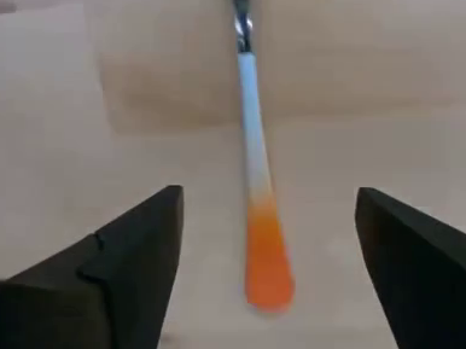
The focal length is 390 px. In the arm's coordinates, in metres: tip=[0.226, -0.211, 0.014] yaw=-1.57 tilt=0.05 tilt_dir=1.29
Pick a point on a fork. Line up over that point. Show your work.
Fork: pixel (250, 123)
Spot straight below the gripper: (273, 159)
Gap right in the picture ≈ -0.008 m
Gap up in the picture ≈ 0.013 m
Picture right, in the arm's axes = (cos(yaw), sin(yaw)) = (cos(-1.57), sin(-1.57)) = (0.001, -1.000)
Picture up, in the arm's axes = (-sin(yaw), cos(yaw)) = (1.000, 0.001)
Move = gap right × picture right + gap up × picture up = -0.008 × (0.001, -1.000) + 0.013 × (1.000, 0.001) = (0.013, 0.008) m
New position = tip + move = (0.226, -0.211) + (0.013, 0.008) = (0.239, -0.203) m
Distance to move = √(0.013² + 0.008²) = 0.015 m
Lined up already (within 0.02 m)? 0.015 < 0.02, so yes
